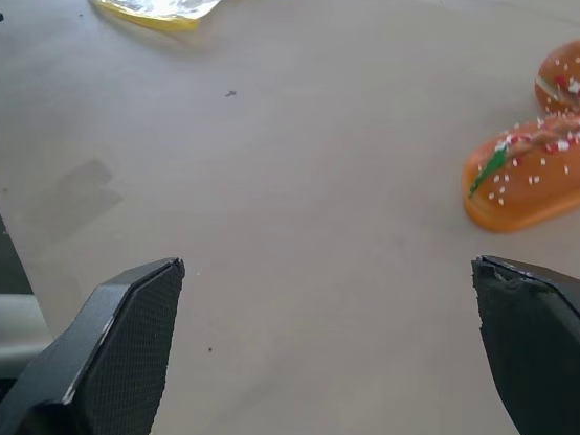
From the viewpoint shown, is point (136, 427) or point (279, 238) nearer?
point (136, 427)

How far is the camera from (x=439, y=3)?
0.371 m

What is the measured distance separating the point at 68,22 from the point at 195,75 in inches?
9.55

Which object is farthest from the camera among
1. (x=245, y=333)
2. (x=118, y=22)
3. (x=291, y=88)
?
(x=118, y=22)

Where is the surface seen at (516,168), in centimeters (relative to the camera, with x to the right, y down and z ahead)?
(10.5, -2.2, 18.9)

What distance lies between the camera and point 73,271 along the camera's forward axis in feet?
0.802

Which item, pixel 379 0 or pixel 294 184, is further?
pixel 379 0

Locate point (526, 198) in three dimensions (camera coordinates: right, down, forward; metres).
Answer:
(0.111, -0.009, 0.191)

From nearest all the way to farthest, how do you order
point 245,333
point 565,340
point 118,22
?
point 565,340
point 245,333
point 118,22

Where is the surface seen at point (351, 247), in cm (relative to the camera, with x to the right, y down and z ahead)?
(3.3, 1.6, 21.8)

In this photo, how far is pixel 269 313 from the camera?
20.1cm

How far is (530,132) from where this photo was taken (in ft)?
0.648

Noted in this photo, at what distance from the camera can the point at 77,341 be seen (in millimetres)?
63

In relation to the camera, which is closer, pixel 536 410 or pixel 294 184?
pixel 536 410

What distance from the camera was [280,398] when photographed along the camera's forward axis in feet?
0.565

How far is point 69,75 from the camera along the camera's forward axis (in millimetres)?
397

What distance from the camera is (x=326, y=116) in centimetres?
29.0

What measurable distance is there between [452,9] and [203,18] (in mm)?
239

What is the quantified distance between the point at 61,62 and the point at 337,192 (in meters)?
0.346

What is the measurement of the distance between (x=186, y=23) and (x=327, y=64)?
6.54 inches

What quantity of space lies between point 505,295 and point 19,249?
286mm

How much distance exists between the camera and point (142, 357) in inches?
2.96

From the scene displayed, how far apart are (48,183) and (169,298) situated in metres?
0.261
